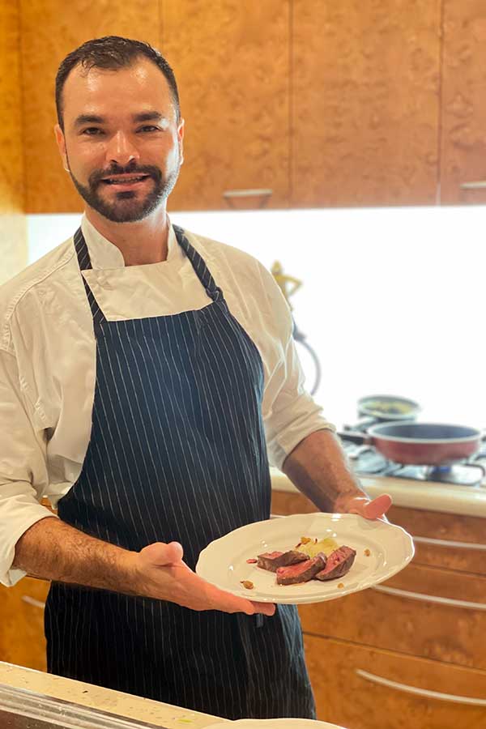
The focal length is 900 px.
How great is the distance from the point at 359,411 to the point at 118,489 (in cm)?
130

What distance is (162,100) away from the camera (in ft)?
4.95

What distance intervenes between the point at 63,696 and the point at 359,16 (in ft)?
6.16

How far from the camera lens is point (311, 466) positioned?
168 cm

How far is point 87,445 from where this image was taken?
4.81 ft

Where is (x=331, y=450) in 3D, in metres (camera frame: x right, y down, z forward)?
(0.17, 0.16, 1.69)

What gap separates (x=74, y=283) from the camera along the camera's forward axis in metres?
1.54

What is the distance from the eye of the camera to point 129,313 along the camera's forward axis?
5.02 feet

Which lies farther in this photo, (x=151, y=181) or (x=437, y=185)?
(x=437, y=185)

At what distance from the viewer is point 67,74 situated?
150 cm

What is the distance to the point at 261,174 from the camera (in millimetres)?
2525

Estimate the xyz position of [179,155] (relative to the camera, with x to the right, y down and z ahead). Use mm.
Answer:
(-111, -365, 1562)

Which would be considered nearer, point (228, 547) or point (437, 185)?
point (228, 547)

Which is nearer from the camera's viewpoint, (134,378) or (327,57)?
(134,378)

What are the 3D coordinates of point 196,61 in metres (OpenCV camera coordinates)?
(-0.13, -0.87, 2.57)

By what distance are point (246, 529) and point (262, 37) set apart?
5.18 feet

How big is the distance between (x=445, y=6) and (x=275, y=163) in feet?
1.95

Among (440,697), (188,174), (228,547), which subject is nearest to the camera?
(228,547)

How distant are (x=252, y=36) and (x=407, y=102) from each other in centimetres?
50

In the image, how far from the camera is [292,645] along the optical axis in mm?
1599

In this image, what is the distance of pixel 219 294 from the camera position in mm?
1640

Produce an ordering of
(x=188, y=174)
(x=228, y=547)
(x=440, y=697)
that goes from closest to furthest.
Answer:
(x=228, y=547) < (x=440, y=697) < (x=188, y=174)

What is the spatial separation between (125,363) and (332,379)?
5.05 ft
